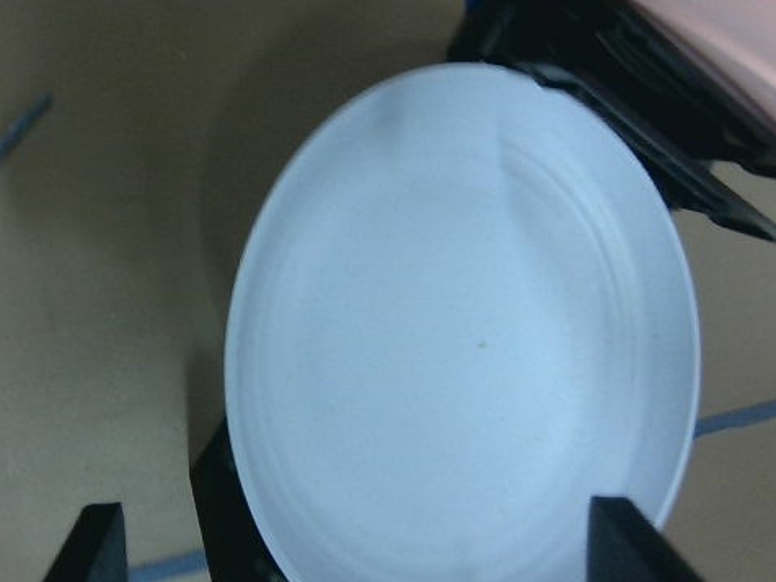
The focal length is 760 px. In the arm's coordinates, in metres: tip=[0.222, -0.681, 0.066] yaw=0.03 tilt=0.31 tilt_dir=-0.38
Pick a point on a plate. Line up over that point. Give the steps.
Plate: pixel (462, 338)
Spot straight below the gripper: (257, 372)
Offset right in the image ≈ 0.075 m
Offset up in the image ≈ 0.001 m
Image right, in the arm's axes = (cos(yaw), sin(yaw)) = (cos(0.03), sin(0.03)) = (1.000, 0.030)
Image up, in the arm's axes = (-sin(yaw), cos(yaw)) = (-0.030, 1.000)
Move = offset right × image right + offset up × image up = 0.075 × (1.000, 0.030) + 0.001 × (-0.030, 1.000) = (0.075, 0.003) m
Goal = tip + move = (0.222, -0.681) + (0.075, 0.003) = (0.297, -0.678) m
Distance to move = √(0.075² + 0.003²) = 0.075 m
Already lined up (within 0.02 m)? 0.075 ≥ 0.02, so no
